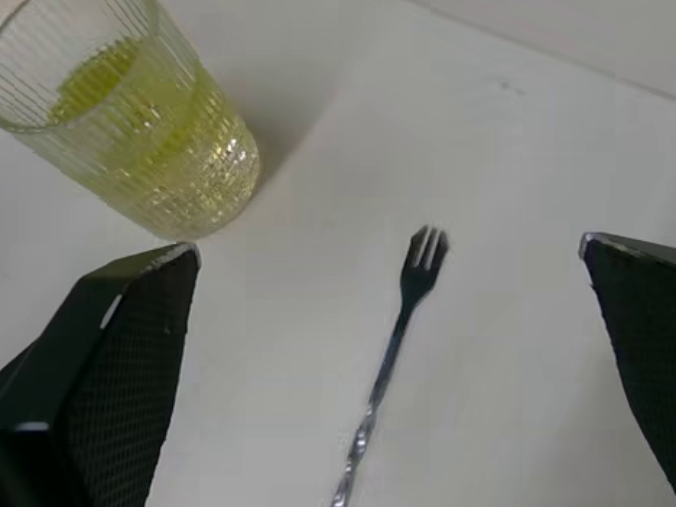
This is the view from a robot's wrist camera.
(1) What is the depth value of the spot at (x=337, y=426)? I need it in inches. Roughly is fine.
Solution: 9 in.
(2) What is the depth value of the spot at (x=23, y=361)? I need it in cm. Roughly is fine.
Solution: 6 cm.
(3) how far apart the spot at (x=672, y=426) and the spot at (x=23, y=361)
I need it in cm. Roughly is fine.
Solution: 8 cm.
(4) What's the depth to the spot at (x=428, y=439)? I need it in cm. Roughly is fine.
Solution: 21 cm.
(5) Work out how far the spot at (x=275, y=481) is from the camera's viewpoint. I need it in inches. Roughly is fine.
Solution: 9 in.
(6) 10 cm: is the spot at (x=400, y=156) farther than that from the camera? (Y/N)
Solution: Y.
